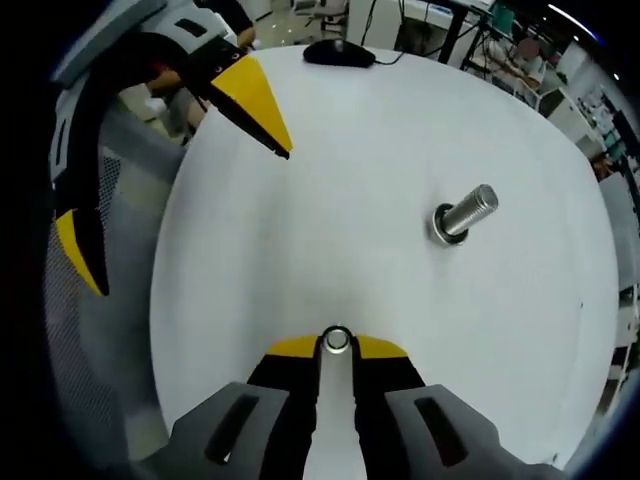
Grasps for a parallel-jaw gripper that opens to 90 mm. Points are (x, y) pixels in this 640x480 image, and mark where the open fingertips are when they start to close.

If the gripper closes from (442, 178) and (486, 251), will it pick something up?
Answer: Yes

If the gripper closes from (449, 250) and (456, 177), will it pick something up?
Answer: Yes

